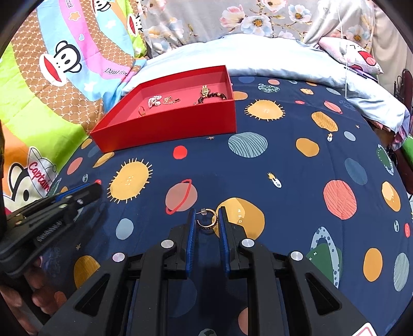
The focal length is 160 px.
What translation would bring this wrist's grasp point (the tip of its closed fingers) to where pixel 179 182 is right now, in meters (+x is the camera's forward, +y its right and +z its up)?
(0.048, -0.032, 0.026)

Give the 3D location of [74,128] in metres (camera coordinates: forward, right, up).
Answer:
(0.303, -0.353, 0.121)

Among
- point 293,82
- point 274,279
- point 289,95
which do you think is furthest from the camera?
point 293,82

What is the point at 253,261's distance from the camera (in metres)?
0.065

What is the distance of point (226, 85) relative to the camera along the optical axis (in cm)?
34.1

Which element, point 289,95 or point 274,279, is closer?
point 274,279

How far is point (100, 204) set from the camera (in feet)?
0.579

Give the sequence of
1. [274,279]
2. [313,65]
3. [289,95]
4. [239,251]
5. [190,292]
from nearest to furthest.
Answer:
[274,279], [239,251], [190,292], [289,95], [313,65]

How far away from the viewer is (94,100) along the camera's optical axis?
400 mm

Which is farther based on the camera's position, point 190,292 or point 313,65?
point 313,65

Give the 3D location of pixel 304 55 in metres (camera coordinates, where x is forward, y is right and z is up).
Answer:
(0.527, 0.490, 0.598)

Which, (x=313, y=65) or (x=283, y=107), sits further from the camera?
(x=313, y=65)

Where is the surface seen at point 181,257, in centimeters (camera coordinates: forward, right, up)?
(7.2, -1.3, -4.1)

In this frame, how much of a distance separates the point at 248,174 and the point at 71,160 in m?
0.384

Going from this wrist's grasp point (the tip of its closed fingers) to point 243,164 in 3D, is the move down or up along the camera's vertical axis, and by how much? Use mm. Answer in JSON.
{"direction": "up", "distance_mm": 46}

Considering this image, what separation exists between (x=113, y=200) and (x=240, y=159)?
16.7cm

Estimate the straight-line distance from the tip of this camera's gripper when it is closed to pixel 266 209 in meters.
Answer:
0.054

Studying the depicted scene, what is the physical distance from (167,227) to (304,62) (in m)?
0.639

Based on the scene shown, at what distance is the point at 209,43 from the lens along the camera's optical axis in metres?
0.818

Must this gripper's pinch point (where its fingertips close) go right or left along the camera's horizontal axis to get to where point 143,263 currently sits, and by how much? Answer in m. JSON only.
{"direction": "left", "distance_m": 0.030}

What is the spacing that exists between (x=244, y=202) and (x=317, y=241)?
81 mm

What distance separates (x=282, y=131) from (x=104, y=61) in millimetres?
767

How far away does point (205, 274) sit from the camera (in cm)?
11.2

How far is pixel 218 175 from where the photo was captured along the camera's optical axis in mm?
175

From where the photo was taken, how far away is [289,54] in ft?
1.717

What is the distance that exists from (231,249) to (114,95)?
0.562 metres

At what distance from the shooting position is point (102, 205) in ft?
0.576
